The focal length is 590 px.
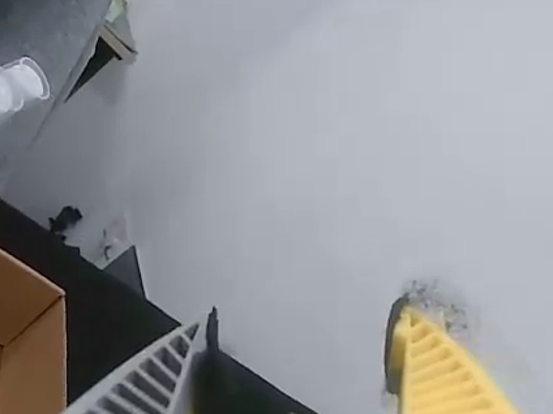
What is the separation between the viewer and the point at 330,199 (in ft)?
3.56

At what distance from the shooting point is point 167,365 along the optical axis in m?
0.11

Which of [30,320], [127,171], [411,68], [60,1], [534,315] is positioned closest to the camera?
[30,320]

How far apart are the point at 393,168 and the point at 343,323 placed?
288 millimetres

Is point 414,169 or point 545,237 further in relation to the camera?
point 414,169

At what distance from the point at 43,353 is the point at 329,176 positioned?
2.739 ft

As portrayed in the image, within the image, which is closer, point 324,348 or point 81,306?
point 81,306

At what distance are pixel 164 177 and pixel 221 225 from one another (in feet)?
0.83

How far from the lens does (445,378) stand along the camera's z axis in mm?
106

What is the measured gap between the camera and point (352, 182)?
1.08 metres

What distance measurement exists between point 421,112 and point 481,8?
23.3 centimetres

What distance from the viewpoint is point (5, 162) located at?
0.63m

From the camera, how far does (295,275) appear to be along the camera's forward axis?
3.451 feet

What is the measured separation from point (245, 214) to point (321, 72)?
342 millimetres

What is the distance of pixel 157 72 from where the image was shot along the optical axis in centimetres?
156.3

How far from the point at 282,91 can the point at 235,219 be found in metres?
0.31

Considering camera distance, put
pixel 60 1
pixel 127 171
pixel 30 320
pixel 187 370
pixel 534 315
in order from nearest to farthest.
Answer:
pixel 187 370, pixel 30 320, pixel 60 1, pixel 534 315, pixel 127 171

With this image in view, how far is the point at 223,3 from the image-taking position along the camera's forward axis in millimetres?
1529

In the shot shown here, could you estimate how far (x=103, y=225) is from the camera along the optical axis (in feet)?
4.79

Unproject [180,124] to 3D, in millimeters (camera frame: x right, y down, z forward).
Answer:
(-232, -200, 1443)

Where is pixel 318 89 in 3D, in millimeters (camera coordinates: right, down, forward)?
(88, -244, 1240)

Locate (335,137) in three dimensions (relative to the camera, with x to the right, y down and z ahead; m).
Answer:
(0.115, -0.135, 1.151)

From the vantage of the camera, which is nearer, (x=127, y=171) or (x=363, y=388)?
(x=363, y=388)
